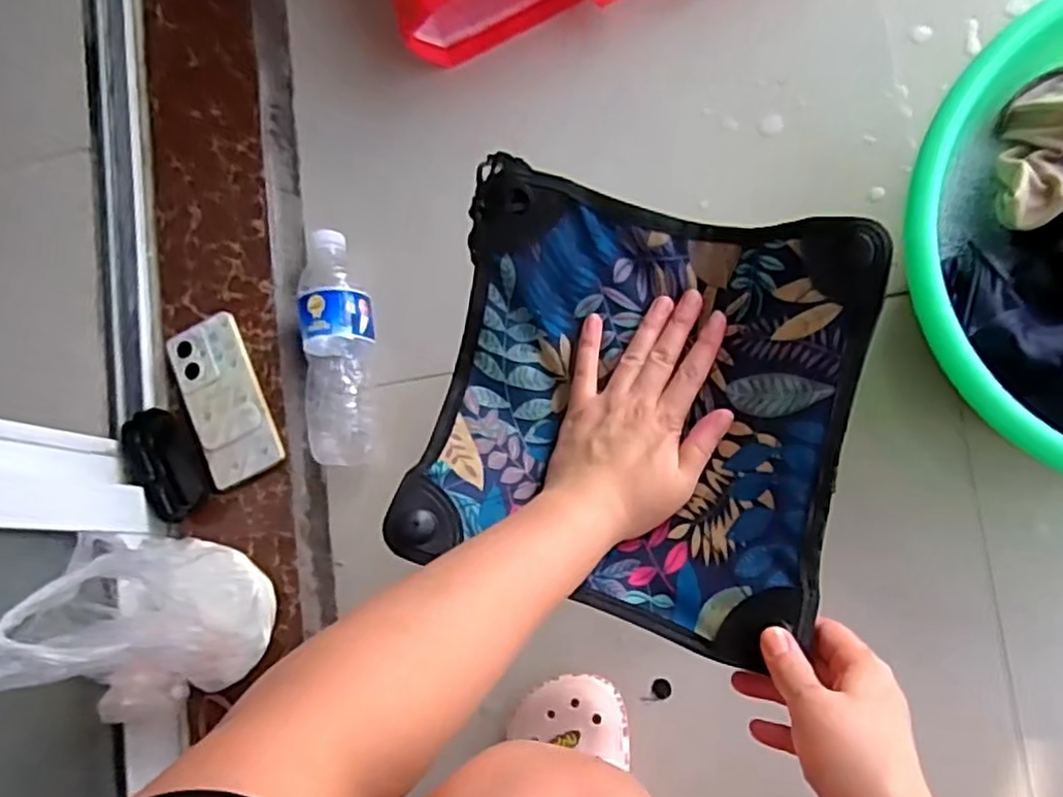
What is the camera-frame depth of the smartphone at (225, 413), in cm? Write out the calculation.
Edge pixels: (195, 324), (254, 477)
True size across the line of sight ≈ 15.8 cm
Size in the image = √((254 - 195)² + (477 - 324)²) = 164 px
Focal length ≈ 720 px
Distance = focal length × true size / size in the image = 720 × 15.8 / 164 = 69.4 cm
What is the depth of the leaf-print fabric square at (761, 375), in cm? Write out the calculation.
Edge pixels: (830, 217), (734, 668)
True size across the line of sight ≈ 29.8 cm
Size in the image = √((830 - 734)² + (668 - 217)²) = 461 px
Distance = focal length × true size / size in the image = 720 × 29.8 / 461 = 46.5 cm
